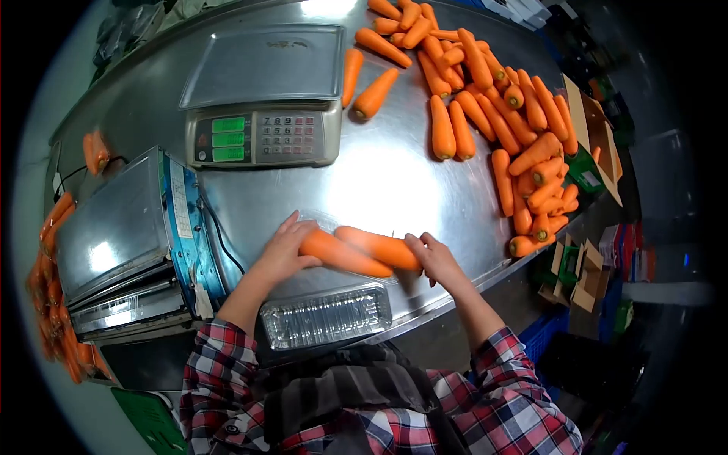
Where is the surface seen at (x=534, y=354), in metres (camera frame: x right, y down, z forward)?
(1.348, 1.025, 1.327)

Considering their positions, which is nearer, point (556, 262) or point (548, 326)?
point (556, 262)

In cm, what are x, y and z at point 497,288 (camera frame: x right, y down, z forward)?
(89.5, 42.3, 141.1)

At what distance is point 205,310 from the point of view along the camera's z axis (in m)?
0.279

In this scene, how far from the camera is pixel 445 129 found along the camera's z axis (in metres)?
0.506

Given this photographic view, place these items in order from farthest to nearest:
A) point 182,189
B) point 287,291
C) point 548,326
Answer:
point 548,326, point 287,291, point 182,189

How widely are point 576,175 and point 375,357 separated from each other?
3.328 ft

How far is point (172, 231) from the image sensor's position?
25.2cm

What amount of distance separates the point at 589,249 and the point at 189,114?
6.772 feet

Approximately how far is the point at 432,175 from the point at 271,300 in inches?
17.65

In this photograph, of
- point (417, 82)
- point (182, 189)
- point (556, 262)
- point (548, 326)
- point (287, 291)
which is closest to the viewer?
point (182, 189)

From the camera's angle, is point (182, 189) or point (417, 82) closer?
point (182, 189)

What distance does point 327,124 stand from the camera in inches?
16.41

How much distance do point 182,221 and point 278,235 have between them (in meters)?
0.175

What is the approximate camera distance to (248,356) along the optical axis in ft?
0.846

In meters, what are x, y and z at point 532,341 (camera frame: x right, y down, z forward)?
(1.288, 0.891, 1.343)

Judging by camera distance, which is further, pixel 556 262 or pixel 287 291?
pixel 556 262

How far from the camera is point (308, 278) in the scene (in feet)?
1.473

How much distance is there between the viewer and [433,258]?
383 millimetres

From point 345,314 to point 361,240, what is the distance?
0.474 ft

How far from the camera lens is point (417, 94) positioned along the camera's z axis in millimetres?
537

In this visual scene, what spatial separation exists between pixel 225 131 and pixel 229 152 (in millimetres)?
44

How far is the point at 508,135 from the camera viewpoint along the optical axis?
51.7 centimetres
